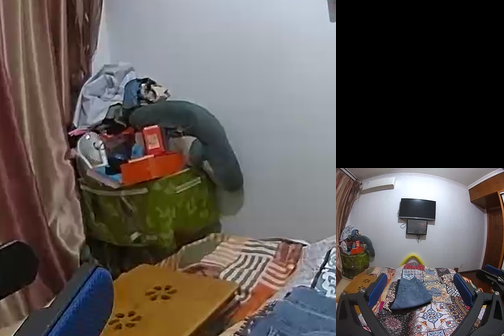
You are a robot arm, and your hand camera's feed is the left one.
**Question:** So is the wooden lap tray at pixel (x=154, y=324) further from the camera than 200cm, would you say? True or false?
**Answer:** False.

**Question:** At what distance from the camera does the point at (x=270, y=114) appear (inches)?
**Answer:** 67.5in.

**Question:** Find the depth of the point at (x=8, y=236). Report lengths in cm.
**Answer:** 164.6cm.

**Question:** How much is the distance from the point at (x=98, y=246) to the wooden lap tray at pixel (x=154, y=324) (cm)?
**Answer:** 126.9cm.

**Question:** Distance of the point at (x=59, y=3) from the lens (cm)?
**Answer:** 196.1cm.

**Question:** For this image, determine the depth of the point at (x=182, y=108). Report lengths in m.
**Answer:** 1.773m.

